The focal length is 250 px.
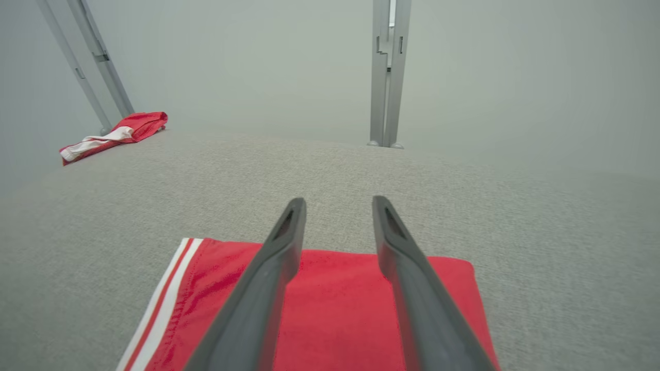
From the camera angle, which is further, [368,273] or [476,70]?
[476,70]

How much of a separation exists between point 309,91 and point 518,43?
1.609 ft

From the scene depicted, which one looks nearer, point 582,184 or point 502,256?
point 502,256

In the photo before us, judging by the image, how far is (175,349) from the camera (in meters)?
0.15

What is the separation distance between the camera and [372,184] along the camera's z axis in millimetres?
311

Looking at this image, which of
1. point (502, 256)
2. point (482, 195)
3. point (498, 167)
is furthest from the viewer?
point (498, 167)

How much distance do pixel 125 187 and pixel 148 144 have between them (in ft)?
0.56

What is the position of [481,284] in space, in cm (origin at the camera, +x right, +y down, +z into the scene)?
(11.9, 7.8, 19.6)

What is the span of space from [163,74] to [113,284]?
0.87 m

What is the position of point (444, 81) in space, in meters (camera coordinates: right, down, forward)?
(0.268, -0.241, 0.588)

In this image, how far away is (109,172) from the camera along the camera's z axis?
389 mm

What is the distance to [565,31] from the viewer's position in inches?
18.31

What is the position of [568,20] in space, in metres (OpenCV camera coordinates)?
(0.454, -0.313, 0.456)

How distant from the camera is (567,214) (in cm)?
25.6

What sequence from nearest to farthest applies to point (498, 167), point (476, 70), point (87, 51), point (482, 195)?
point (482, 195) → point (498, 167) → point (476, 70) → point (87, 51)

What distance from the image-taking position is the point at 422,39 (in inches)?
22.05

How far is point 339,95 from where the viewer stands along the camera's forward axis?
0.69 meters

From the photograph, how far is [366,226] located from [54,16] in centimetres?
120.3

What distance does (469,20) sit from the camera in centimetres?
51.1

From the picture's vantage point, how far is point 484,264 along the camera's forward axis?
211mm

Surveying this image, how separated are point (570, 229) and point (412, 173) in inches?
6.58

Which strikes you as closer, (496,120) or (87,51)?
(496,120)

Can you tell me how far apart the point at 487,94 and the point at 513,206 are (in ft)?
1.35
